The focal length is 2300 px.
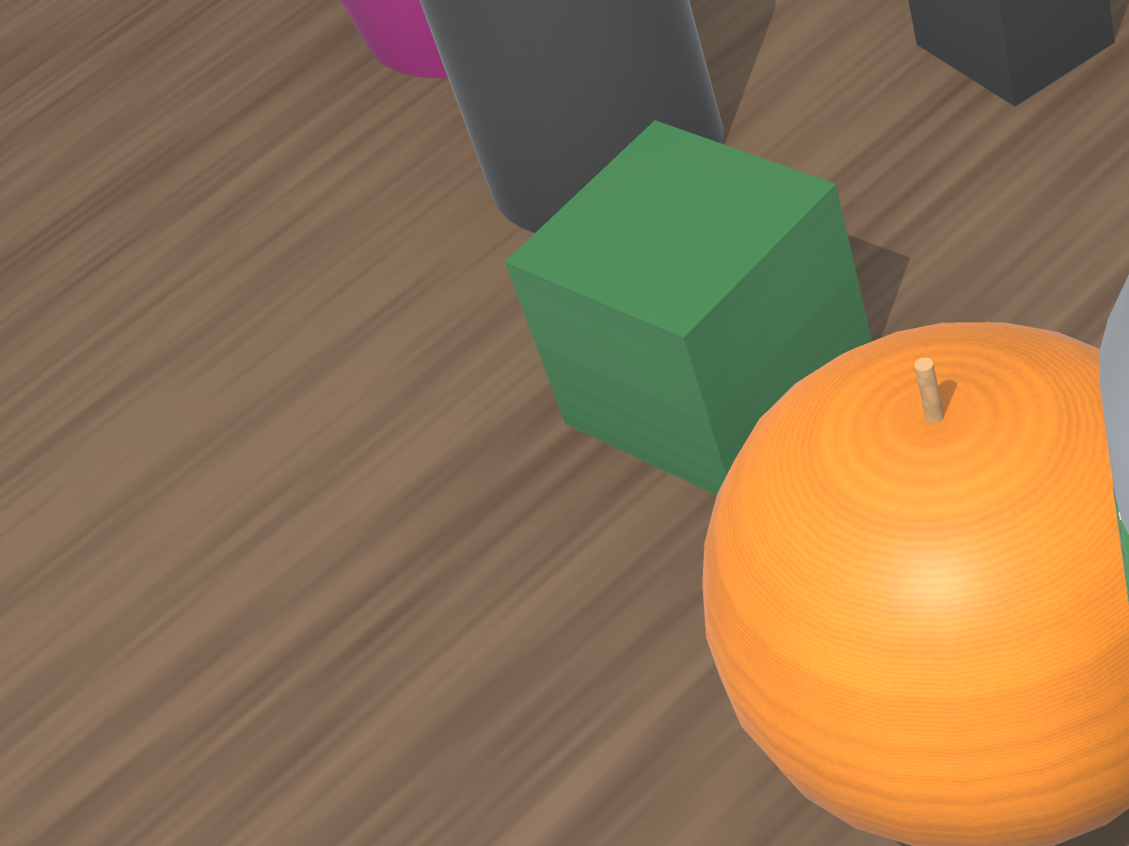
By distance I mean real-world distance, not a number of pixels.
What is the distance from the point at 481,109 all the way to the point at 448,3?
0.087 ft

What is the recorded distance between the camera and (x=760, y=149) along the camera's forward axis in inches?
18.72

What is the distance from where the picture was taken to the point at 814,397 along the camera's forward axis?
32.6 cm

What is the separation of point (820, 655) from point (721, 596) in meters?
0.022

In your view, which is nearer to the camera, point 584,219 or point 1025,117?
point 584,219

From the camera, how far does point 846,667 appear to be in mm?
306

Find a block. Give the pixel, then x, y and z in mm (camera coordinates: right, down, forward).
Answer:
(688, 298), at (21, -21, 386)

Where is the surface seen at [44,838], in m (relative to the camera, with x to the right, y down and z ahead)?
(-0.090, 0.072, 0.396)

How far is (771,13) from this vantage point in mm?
507

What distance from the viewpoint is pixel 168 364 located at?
477mm

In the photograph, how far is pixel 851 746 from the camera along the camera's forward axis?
0.310 m

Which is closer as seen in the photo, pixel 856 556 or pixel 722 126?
pixel 856 556

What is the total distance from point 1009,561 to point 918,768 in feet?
0.102

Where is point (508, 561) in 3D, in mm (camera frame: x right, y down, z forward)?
(-10, 25, 414)

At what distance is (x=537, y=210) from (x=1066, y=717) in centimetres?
20.0

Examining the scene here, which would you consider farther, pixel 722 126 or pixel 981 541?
pixel 722 126

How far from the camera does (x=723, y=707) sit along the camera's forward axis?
37.8 centimetres

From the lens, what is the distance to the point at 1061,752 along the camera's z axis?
30.4 centimetres
